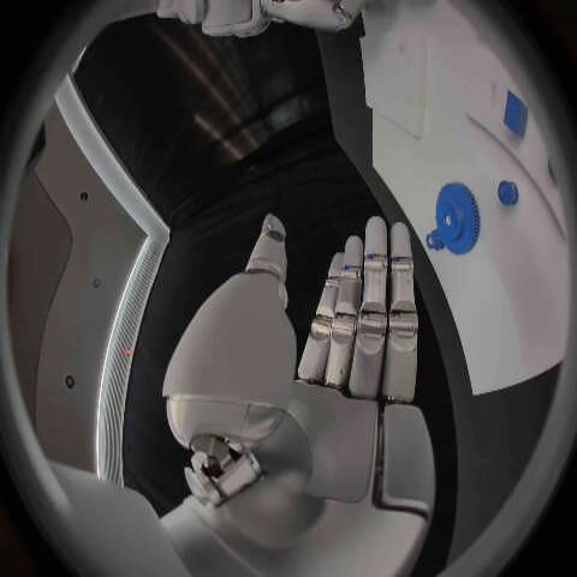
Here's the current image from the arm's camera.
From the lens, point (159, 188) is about 124 cm away.
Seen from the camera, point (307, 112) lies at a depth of 86 cm.
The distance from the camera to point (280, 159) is 112 cm.
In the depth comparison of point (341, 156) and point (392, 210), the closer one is point (392, 210).
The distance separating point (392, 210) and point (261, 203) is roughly 99 cm.
